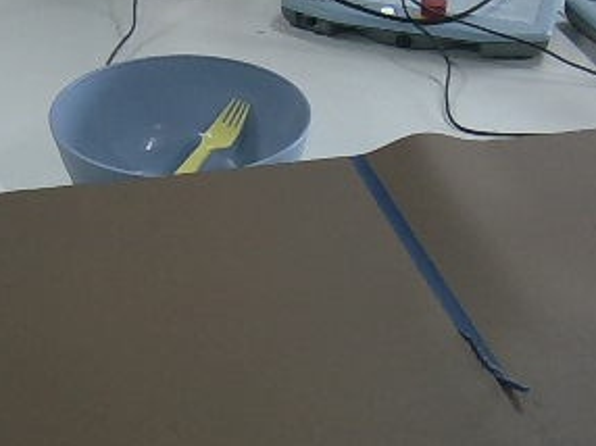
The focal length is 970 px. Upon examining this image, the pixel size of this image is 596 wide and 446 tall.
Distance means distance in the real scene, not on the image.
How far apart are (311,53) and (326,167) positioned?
418 mm

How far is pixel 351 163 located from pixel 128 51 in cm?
46.0

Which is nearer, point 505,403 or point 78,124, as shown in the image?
point 505,403

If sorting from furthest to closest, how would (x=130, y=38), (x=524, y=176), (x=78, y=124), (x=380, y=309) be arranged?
1. (x=130, y=38)
2. (x=78, y=124)
3. (x=524, y=176)
4. (x=380, y=309)

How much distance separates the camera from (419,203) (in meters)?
0.626

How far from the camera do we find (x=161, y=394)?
474mm

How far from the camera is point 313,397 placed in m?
0.478

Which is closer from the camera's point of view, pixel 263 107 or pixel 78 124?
pixel 78 124

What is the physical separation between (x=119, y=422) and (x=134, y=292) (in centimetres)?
10.1

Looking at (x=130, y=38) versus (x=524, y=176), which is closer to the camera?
(x=524, y=176)

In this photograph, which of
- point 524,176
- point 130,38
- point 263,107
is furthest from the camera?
point 130,38

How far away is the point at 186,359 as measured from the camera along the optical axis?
49.7cm

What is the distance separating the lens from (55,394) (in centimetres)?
47.0

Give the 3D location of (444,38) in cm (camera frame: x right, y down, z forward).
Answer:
(15.2, -19.0, 104.7)

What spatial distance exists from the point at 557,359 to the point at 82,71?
648 millimetres

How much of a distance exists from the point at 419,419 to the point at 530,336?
0.304 feet

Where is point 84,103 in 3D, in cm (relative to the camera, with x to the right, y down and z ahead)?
(-16.6, -9.2, 75.7)

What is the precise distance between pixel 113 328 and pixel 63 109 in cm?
27.1

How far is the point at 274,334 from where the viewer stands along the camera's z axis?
0.516 meters

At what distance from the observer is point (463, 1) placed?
1.111 metres

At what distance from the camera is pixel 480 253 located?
1.922 ft

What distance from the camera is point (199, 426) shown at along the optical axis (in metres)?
0.457

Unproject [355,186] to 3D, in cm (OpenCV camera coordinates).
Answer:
(3.7, -2.3, 64.3)
